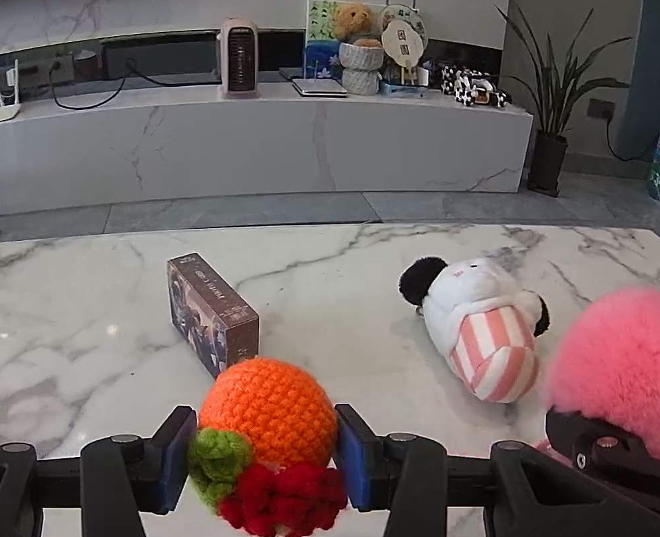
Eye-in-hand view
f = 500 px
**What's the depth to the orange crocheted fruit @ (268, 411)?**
around 117 mm

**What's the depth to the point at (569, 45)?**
around 1791 mm

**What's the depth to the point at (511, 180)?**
around 1734 mm

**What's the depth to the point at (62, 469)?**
around 81 mm

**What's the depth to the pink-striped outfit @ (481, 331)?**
around 302 mm

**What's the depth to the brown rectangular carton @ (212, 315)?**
around 292 mm

